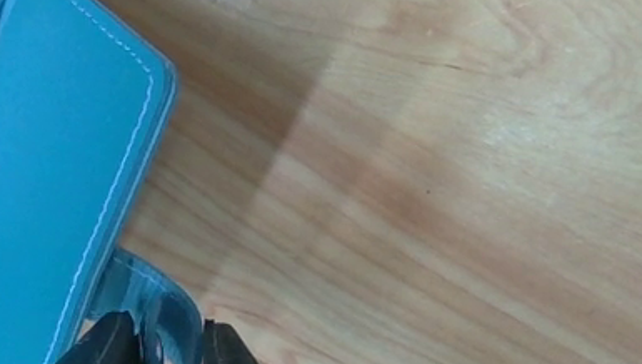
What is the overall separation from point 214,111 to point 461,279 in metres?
0.07

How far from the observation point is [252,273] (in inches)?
7.18

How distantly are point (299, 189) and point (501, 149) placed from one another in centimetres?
4.6

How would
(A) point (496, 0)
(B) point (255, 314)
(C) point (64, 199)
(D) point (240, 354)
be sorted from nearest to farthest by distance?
(D) point (240, 354)
(C) point (64, 199)
(A) point (496, 0)
(B) point (255, 314)

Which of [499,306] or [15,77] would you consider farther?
[499,306]

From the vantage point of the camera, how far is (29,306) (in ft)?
0.47

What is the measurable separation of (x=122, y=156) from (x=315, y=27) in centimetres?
5.9

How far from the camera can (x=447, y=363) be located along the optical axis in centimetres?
18.1

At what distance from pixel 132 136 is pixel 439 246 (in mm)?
81

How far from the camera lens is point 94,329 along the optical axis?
126mm

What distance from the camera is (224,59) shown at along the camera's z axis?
17.1 centimetres

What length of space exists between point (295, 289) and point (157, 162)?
0.05 m

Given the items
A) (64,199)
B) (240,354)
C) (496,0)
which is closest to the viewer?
(240,354)

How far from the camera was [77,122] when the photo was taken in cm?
13.7

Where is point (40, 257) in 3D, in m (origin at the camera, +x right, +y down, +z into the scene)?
(-0.058, 0.016, 0.141)

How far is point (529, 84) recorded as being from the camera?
0.536 ft

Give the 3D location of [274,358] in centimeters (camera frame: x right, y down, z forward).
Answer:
(-1.2, 4.7, 18.7)

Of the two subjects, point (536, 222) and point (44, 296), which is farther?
point (536, 222)

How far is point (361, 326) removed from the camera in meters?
0.18

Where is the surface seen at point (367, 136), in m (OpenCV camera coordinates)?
(0.010, -0.010, 0.170)

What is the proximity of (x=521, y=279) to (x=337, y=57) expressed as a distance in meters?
0.07

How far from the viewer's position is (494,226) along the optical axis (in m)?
0.17
